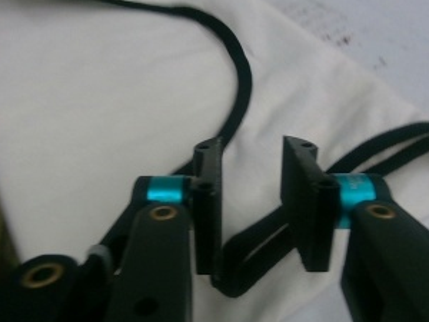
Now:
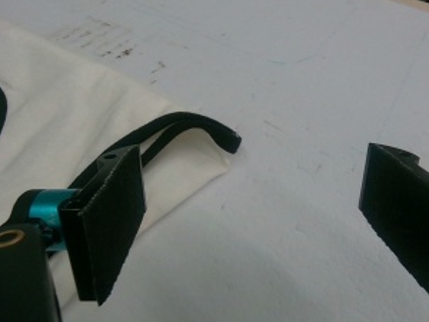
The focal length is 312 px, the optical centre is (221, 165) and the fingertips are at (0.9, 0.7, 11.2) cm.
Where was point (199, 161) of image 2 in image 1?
out of view
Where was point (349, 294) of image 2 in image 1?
out of view
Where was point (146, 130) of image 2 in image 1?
[402, 134]
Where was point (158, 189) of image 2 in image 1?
[409, 197]
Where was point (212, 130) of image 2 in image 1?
out of view
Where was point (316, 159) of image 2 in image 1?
out of view
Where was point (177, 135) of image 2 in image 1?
out of view
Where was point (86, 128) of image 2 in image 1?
[327, 112]
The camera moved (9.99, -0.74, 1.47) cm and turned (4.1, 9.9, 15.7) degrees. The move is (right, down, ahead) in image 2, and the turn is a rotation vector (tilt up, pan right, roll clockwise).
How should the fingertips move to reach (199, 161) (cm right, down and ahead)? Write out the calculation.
In image 1: out of view, so can't triangulate
Depth by eye ≈ 17.2 cm
Right of the camera = (x − centre x) × depth ÷ focal length = (199 − 221) × 17.2 ÷ 312 = -1.2 cm
Down from the camera = (y − centre y) × depth ÷ focal length = (161 − 165) × 17.2 ÷ 312 = -0.2 cm
Offset = (right, down, depth) − fingertips = (-1.2, -0.2, 17.2) − (0.9, 0.7, 11.2) = (-2.1, -0.9, 6.0) cm
Between the fingers? no
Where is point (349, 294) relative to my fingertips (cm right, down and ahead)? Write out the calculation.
In image 1: out of view, so can't triangulate
Depth by eye ≈ 13.2 cm
Right of the camera = (x − centre x) × depth ÷ focal length = (349 − 221) × 13.2 ÷ 312 = 5.4 cm
Down from the camera = (y − centre y) × depth ÷ focal length = (294 − 165) × 13.2 ÷ 312 = 5.5 cm
Offset = (right, down, depth) − fingertips = (5.4, 5.5, 13.2) − (0.9, 0.7, 11.2) = (4.5, 4.8, 2.0) cm
Between the fingers? no
